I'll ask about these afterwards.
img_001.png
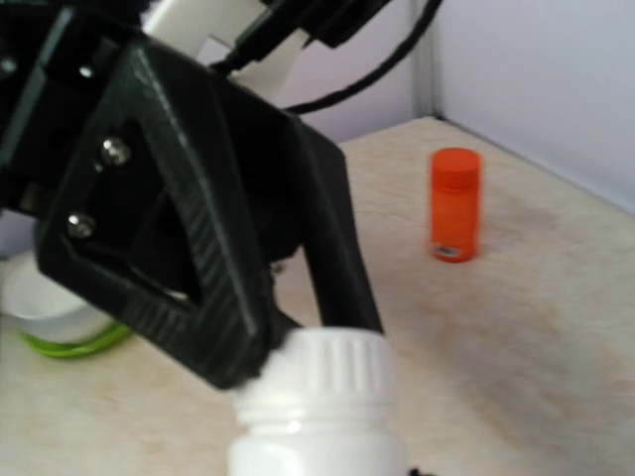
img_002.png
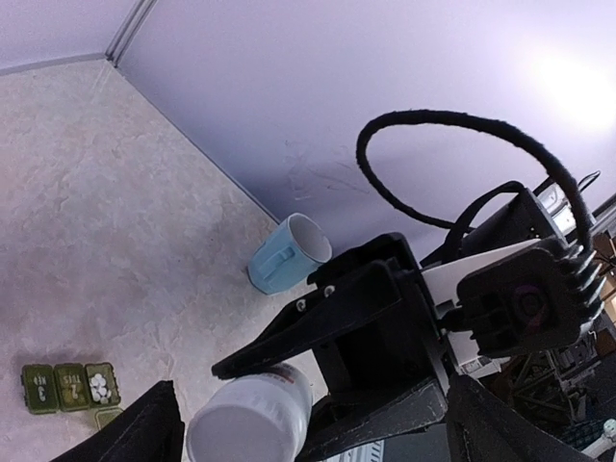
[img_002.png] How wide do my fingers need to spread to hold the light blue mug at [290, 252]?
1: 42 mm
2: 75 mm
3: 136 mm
2
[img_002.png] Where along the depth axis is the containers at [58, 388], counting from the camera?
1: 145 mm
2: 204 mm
2
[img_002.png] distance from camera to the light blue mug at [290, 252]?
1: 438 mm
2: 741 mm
1
